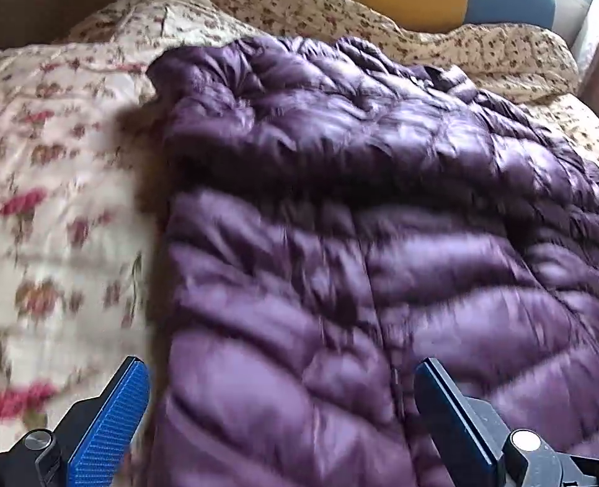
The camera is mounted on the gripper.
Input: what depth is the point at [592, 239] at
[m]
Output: It's roughly 0.271 metres from the lens.
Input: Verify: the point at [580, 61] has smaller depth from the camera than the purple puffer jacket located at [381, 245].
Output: Nope.
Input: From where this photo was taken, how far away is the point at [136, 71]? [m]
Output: It's about 0.311 metres away.
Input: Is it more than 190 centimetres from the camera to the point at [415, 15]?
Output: Nope.
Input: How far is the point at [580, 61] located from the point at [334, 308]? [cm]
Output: It's about 157.7 centimetres.
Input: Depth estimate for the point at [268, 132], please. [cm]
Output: About 19.6 centimetres.
